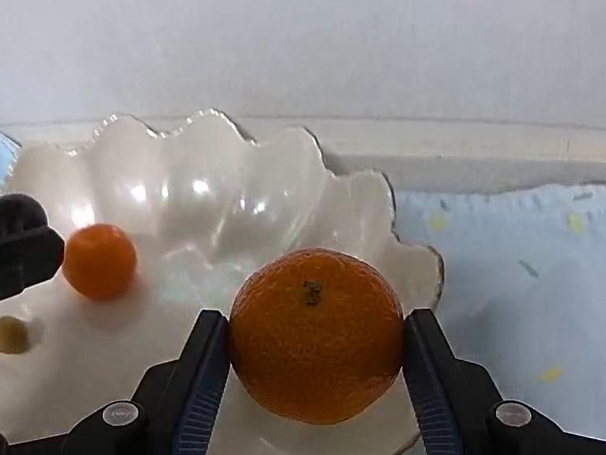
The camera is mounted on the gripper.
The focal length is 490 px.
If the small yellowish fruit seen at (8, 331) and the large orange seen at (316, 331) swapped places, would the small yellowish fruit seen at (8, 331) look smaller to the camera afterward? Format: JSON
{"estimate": "no"}
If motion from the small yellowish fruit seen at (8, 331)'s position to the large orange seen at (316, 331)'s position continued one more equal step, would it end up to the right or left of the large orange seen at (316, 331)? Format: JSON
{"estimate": "right"}
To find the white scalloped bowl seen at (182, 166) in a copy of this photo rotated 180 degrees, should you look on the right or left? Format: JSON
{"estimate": "right"}
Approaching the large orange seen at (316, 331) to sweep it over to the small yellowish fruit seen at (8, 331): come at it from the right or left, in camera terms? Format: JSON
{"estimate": "right"}
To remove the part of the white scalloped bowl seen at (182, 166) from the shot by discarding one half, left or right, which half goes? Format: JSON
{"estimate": "left"}
